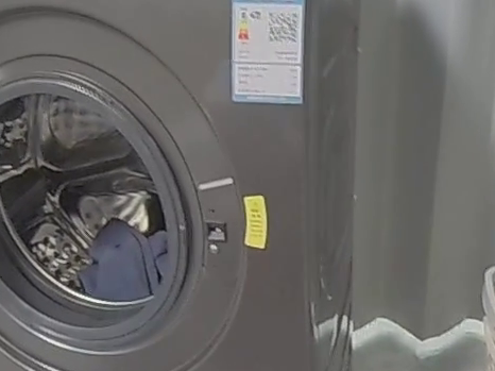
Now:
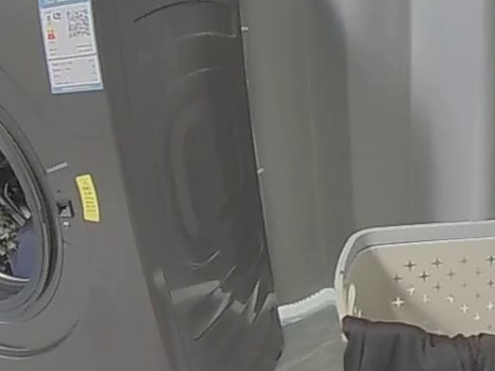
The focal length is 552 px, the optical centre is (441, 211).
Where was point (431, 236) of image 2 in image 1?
out of view
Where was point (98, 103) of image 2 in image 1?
[293, 118]
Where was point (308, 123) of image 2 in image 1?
[386, 150]
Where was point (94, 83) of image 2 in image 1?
[291, 95]
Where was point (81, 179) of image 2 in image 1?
[250, 199]
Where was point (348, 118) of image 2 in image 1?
[437, 149]
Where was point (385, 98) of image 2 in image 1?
[470, 132]
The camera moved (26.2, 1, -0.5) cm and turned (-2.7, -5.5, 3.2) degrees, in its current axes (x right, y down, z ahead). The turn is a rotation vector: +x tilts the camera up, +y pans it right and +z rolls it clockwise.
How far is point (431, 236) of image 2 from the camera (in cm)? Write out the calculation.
Match in image 1: out of view, so can't triangulate
Estimated depth ≈ 79.8 cm
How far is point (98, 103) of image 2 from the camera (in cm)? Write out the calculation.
Match in image 1: (293, 118)
Lens distortion: too large to triangulate
Estimated depth ≈ 51.8 cm
